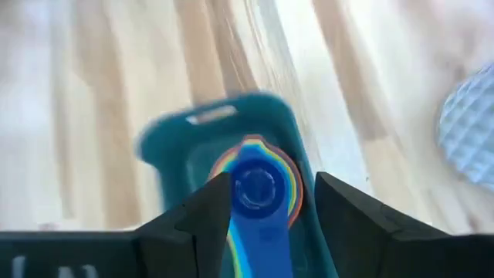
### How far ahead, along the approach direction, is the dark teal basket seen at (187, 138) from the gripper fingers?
~15.7 centimetres

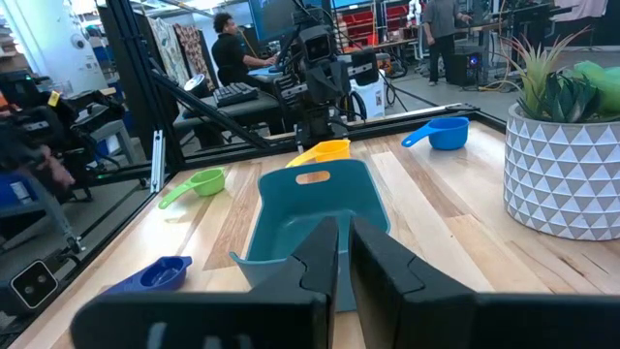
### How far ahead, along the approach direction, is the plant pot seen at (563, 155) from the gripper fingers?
~19.6 centimetres

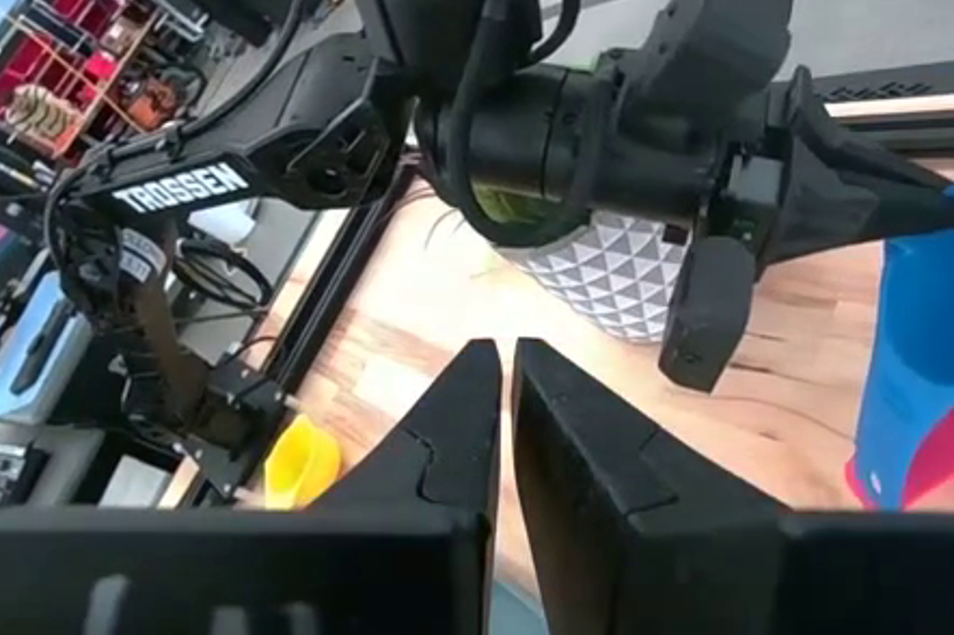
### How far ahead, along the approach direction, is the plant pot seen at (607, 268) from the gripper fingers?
~28.6 centimetres

